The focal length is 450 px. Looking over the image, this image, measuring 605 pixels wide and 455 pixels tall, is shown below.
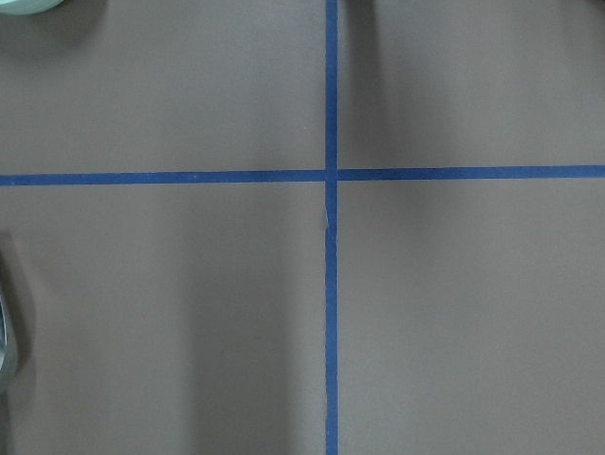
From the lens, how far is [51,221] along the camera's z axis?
398 mm

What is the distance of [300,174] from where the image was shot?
1.249 feet

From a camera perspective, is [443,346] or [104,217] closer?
[443,346]

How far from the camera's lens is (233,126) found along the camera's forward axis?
387mm

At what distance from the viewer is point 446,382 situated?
0.366 m

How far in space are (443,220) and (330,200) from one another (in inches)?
3.75

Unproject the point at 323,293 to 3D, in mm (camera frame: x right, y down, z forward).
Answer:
(18, 55, 376)

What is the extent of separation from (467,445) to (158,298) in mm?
285

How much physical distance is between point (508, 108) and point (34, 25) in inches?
16.81

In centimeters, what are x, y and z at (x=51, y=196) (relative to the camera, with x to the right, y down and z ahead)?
(-22.4, -2.8, 39.9)

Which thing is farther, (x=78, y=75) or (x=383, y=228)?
(x=78, y=75)

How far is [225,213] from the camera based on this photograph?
0.386m

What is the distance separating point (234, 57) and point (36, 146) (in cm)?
19.6

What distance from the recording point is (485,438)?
1.186ft

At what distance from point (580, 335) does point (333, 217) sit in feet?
0.725

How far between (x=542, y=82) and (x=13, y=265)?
19.07 inches

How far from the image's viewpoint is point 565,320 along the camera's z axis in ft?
1.180

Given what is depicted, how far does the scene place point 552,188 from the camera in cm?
36.3

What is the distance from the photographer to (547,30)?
0.368m

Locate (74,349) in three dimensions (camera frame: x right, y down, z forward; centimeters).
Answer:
(-20.0, 10.7, 39.3)
